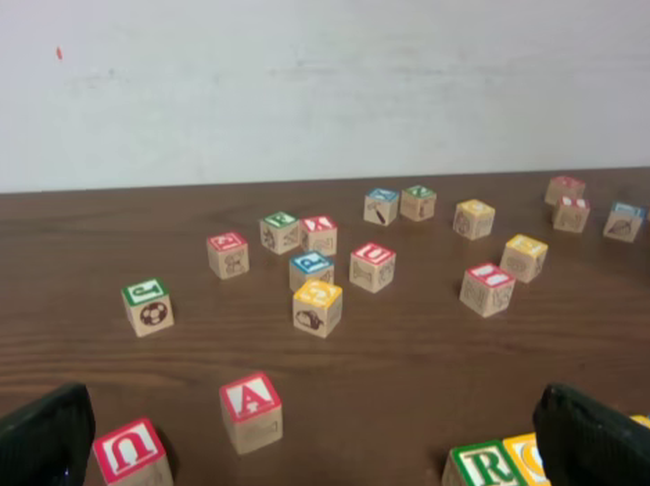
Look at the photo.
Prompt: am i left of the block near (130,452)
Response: no

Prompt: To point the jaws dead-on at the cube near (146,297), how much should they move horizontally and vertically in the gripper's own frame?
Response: left 12.8 cm, then down 11.4 cm

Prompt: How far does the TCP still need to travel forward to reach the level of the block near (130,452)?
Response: roughly 9.4 cm

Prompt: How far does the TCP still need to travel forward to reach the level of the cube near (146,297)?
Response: roughly 22.7 cm

